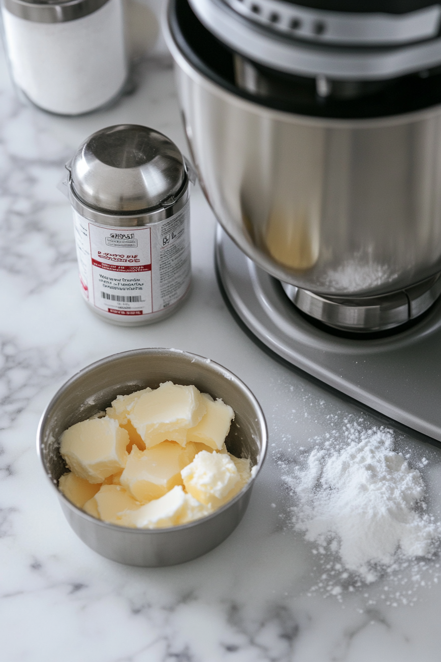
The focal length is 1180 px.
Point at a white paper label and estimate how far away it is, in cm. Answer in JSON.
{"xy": [134, 265], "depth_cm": 72.4}
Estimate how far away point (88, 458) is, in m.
0.652
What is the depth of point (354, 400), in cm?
71.9
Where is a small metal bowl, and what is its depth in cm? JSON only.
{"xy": [132, 380], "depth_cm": 70.2}
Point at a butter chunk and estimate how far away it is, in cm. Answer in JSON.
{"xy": [167, 413], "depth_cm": 66.8}
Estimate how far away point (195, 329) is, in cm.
77.0
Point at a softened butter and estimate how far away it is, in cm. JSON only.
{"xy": [152, 458], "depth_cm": 65.7}
